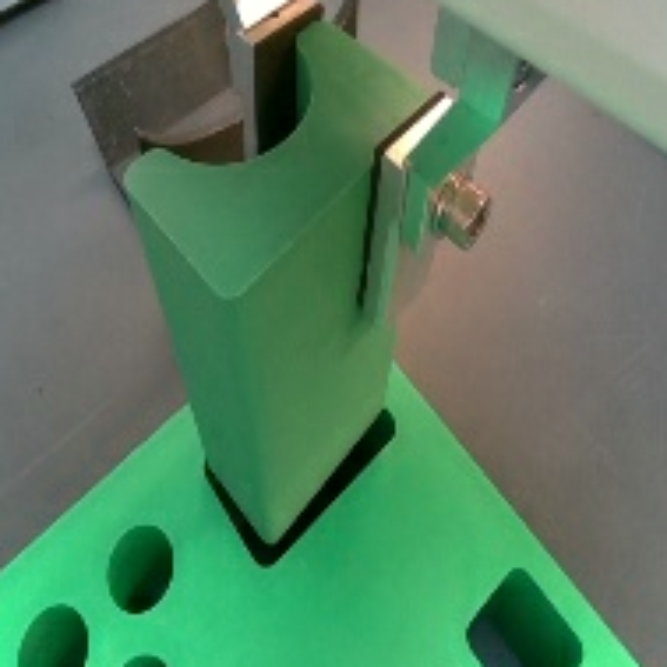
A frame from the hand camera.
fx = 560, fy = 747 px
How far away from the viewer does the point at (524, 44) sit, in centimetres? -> about 6.8 centimetres
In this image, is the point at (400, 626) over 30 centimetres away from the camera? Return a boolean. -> false
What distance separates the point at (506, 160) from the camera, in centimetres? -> about 33.0 centimetres
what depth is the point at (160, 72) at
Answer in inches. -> about 12.7 inches
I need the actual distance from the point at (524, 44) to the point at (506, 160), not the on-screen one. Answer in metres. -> about 0.278 metres
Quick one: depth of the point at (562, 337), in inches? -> about 11.0 inches
